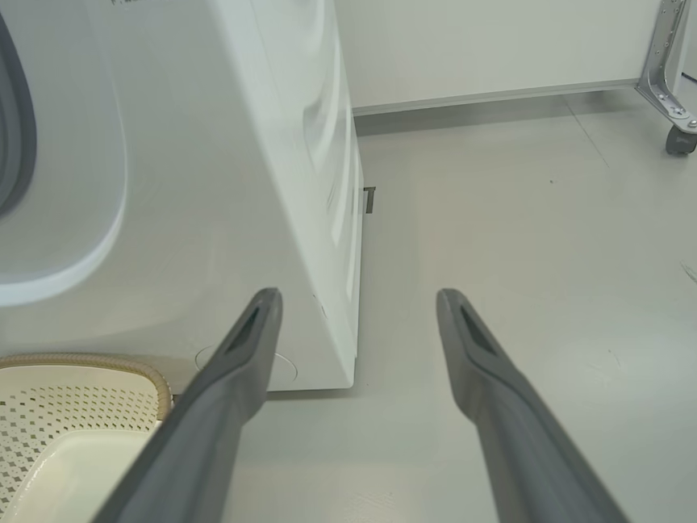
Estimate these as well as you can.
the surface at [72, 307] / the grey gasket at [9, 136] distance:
16.0cm
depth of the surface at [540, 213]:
65.1cm
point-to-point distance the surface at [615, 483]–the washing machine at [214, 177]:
44.5cm
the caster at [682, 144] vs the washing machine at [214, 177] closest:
the washing machine
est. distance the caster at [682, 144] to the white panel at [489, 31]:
38.8cm
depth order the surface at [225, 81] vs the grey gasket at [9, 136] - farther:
the grey gasket at [9, 136]
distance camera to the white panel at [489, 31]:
72.6cm
